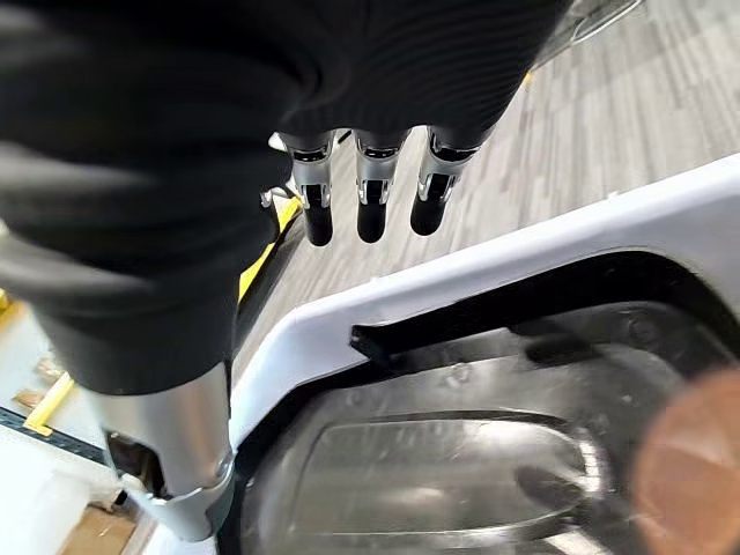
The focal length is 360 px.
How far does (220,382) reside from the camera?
0.250 feet

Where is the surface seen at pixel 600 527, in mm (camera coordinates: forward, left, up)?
(124, -85, -80)

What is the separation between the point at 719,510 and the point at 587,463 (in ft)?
0.124

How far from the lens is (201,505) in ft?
0.293

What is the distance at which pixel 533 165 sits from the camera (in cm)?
94.9

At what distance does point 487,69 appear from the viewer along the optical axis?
0.224 ft

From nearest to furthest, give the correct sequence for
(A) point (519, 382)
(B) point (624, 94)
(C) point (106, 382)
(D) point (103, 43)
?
(D) point (103, 43), (C) point (106, 382), (A) point (519, 382), (B) point (624, 94)

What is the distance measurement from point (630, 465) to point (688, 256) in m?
0.080

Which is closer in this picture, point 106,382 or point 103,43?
point 103,43

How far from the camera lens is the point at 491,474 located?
0.158m

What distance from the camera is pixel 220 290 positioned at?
0.208ft

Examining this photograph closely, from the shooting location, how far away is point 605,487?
0.130 meters

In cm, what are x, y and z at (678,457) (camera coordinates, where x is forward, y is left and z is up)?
(12.2, -11.0, -5.4)

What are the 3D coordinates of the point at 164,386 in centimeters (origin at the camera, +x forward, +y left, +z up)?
(6.8, 3.4, -1.7)

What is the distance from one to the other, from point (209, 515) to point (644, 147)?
1020 millimetres

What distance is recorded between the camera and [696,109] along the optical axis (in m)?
0.742

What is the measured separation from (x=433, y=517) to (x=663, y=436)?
9.6 centimetres

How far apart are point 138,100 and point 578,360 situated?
178 millimetres

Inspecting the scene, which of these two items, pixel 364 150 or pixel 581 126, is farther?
pixel 581 126

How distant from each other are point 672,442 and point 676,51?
3.888 ft

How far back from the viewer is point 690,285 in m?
0.140

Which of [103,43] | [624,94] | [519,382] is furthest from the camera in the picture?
[624,94]

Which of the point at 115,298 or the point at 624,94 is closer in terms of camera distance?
the point at 115,298
